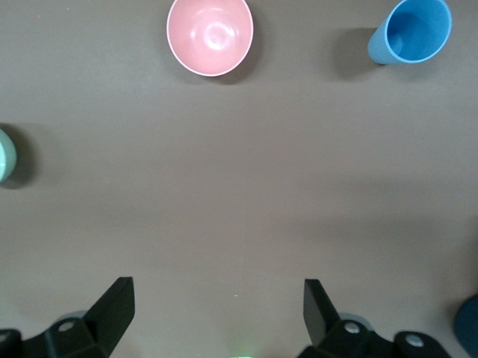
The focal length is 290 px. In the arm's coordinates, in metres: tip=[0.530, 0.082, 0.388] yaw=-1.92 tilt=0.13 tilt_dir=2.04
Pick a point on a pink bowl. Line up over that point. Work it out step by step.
Pink bowl: pixel (210, 31)
Going straight down, the gripper lands at: (252, 168)
Error right in the picture ≈ -0.068 m
Error up in the picture ≈ 0.235 m
Picture right, in the arm's axes = (cos(yaw), sin(yaw)) = (cos(-1.92), sin(-1.92)) = (-0.342, -0.940)
Picture up, in the arm's axes = (-sin(yaw), cos(yaw)) = (0.940, -0.342)
Move = error right × picture right + error up × picture up = -0.068 × (-0.342, -0.940) + 0.235 × (0.940, -0.342) = (0.244, -0.016) m
New position = tip + move = (0.530, 0.082) + (0.244, -0.016) = (0.774, 0.066) m
Length of the move = √(0.244² + (-0.016)²) = 0.245 m
Already lined up (within 0.02 m)? 0.245 ≥ 0.02, so no
